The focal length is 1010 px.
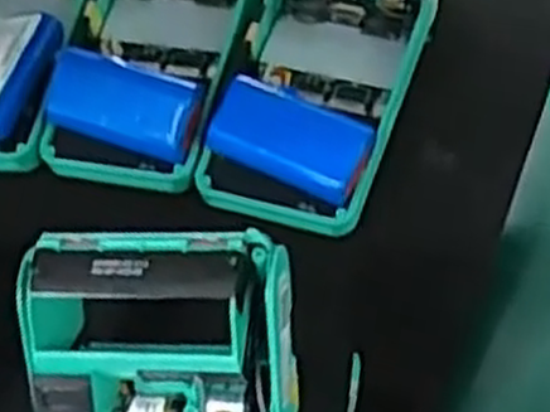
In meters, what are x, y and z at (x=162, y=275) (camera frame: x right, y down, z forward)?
(-0.031, 0.019, 0.275)

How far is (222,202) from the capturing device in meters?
0.443

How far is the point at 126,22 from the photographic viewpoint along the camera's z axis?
0.506 metres

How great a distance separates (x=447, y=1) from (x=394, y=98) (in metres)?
0.071

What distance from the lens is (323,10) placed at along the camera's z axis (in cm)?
49.4

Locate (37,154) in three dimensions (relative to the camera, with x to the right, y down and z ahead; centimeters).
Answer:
(-10.8, -2.3, 45.4)

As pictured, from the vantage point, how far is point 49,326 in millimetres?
296

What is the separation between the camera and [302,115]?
16.94 inches

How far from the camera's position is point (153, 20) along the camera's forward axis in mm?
513

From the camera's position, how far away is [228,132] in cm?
43.4

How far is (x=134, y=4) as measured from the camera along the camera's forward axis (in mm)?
514

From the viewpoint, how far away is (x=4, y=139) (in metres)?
0.449

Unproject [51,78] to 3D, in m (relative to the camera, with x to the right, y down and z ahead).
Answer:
(-0.103, -0.058, 0.463)
